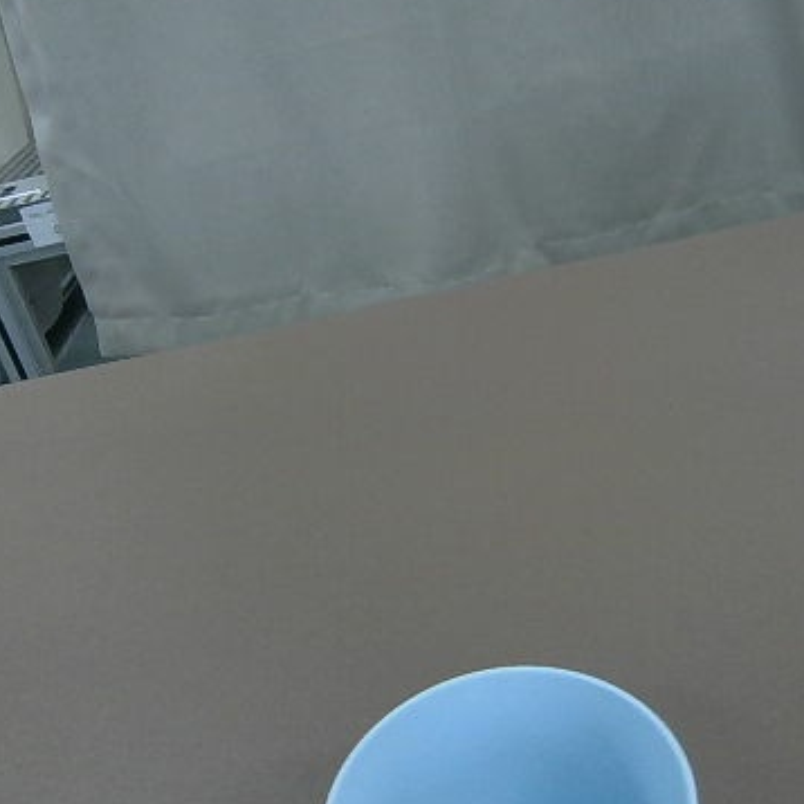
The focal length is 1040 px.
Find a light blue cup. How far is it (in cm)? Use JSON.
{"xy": [510, 782], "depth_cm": 24.9}
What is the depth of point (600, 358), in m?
0.534
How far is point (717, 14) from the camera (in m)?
1.144
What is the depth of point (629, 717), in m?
0.227
